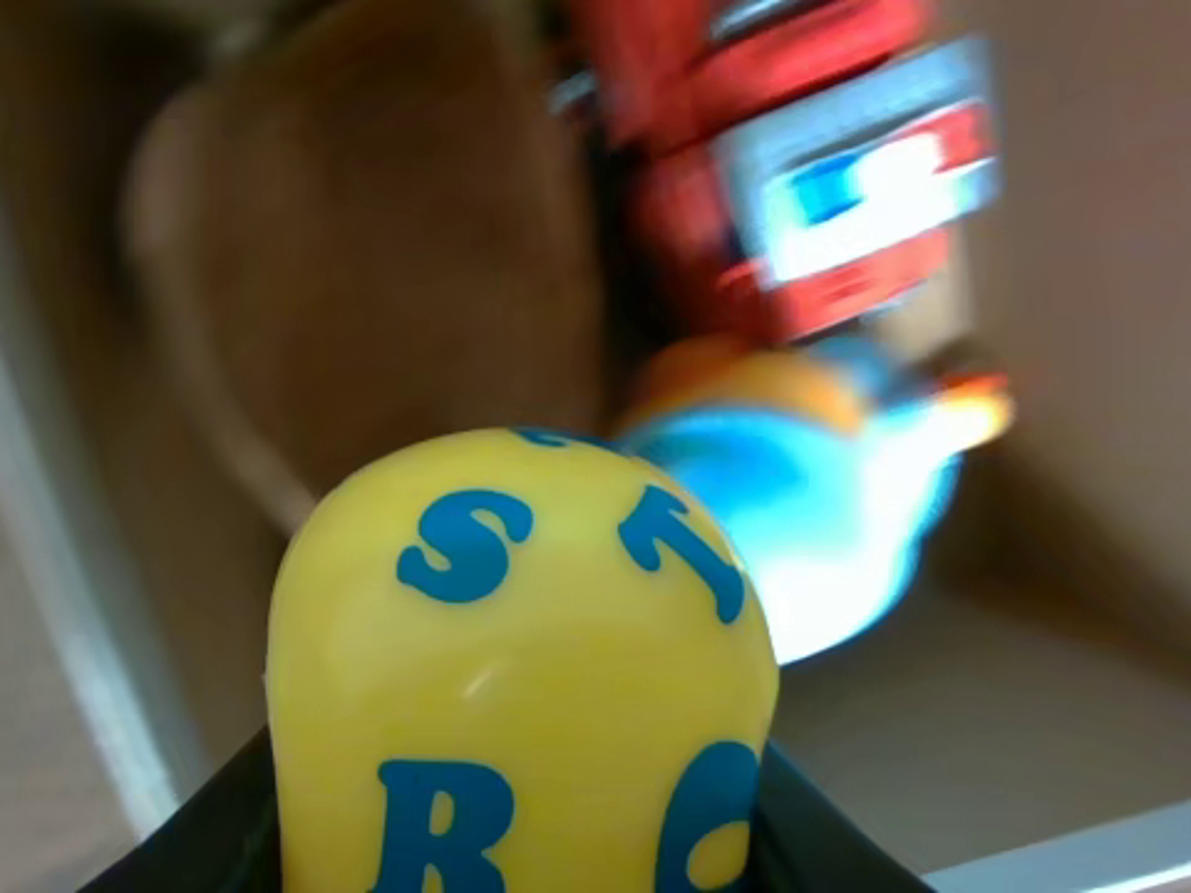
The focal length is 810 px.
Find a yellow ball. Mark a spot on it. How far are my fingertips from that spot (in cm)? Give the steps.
Where the fingertips would meet: at (490, 733), depth: about 9.5 cm
Yellow ball: at (522, 673), depth: about 6.2 cm
Ahead = object depth - fingertip depth = 6.2 - 9.5 = -3.3 cm
Right of the fingertips: about 0.3 cm
Down from the fingertips: about -1.6 cm
Distance = sqrt(ahead^2 + right^2 + down^2) = sqrt((-3.3)^2 + 0.3^2 + (-1.6)^2) = 3.7 cm
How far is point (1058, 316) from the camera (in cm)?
17.1
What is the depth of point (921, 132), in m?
0.124
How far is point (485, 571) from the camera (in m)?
0.066
